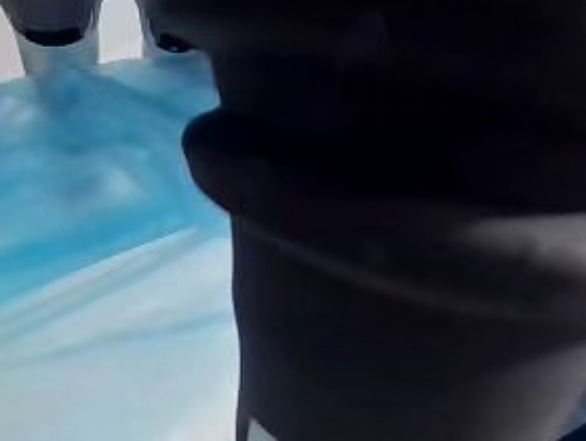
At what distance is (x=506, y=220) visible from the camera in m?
0.059

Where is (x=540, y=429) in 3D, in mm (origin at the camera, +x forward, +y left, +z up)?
(74, -27, -23)

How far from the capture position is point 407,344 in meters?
0.063

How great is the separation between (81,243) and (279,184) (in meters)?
0.068

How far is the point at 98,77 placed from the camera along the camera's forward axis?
111 millimetres

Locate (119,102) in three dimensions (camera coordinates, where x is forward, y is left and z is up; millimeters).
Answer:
(112, 31, 21)

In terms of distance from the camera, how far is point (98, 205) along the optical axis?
0.116 meters

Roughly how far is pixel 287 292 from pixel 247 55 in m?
0.023

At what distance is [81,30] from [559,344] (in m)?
0.128

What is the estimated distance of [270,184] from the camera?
0.204 ft

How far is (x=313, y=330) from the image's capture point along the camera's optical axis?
6.6cm

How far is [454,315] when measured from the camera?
2.38 inches

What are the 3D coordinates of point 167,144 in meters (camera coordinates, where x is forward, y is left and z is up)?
(0.114, 0.023, 0.014)

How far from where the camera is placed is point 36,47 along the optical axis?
0.155 m

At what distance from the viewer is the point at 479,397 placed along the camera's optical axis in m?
0.066
